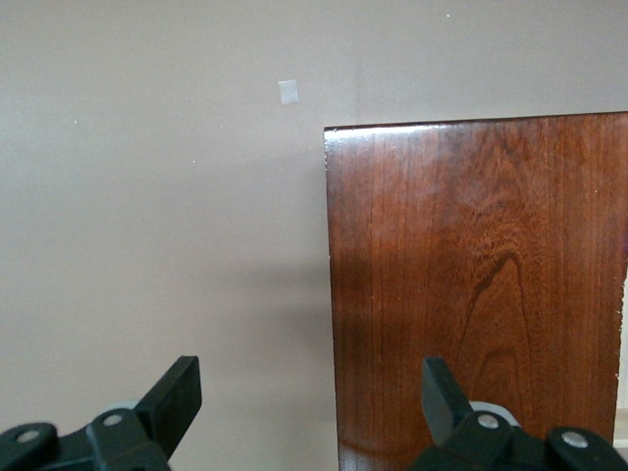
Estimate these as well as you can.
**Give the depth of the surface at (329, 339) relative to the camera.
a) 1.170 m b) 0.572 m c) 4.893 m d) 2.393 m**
b

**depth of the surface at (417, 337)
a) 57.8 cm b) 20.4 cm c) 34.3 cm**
c

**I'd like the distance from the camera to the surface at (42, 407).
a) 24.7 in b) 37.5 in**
a

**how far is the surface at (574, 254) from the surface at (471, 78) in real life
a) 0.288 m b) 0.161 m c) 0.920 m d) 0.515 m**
a

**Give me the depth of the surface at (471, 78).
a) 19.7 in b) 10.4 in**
a

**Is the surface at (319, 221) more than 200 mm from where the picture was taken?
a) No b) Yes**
b

